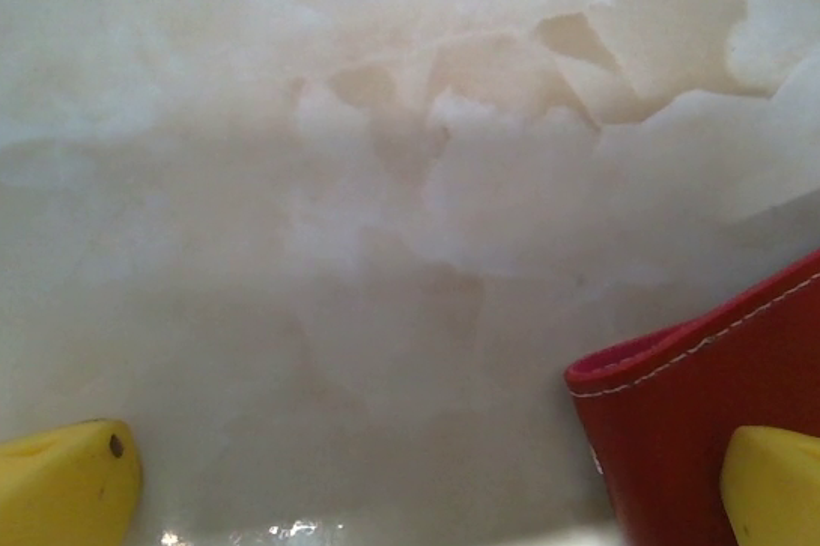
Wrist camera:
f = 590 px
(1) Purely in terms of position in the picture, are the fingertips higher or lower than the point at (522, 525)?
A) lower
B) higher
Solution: B)
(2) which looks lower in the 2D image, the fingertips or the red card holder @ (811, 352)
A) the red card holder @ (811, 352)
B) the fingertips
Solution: B)
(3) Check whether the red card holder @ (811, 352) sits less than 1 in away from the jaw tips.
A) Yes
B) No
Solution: B)
